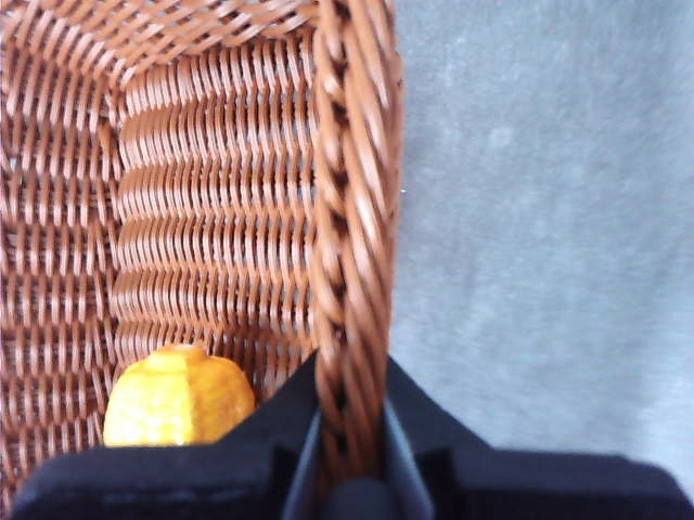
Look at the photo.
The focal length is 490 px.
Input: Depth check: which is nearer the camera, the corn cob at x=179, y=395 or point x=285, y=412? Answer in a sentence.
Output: That's point x=285, y=412.
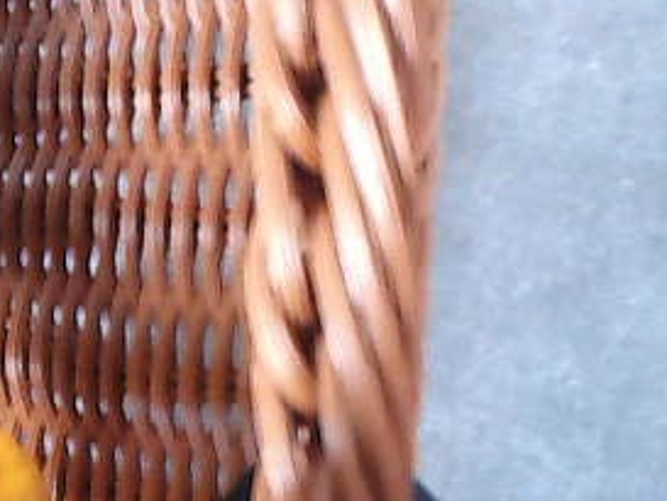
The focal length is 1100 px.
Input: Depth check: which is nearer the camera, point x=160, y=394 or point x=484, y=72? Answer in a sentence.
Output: That's point x=160, y=394.
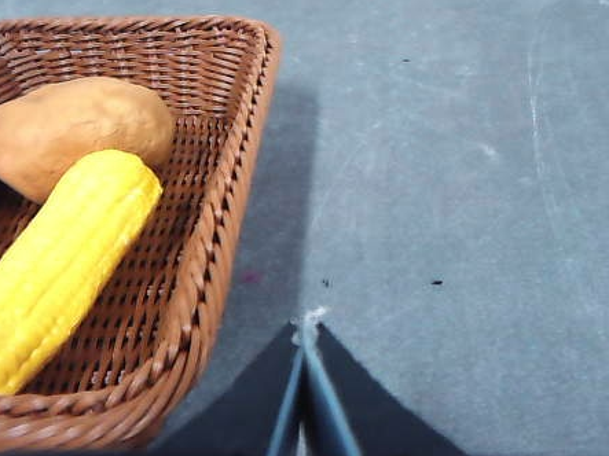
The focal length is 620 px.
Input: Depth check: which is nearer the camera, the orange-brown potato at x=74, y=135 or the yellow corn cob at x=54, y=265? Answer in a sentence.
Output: That's the yellow corn cob.
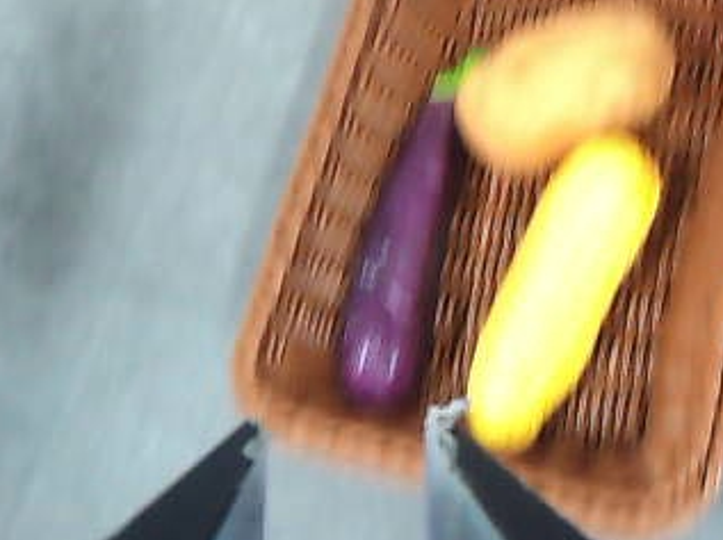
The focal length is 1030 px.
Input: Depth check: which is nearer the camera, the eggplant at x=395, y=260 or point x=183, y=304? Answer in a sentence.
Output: That's the eggplant at x=395, y=260.
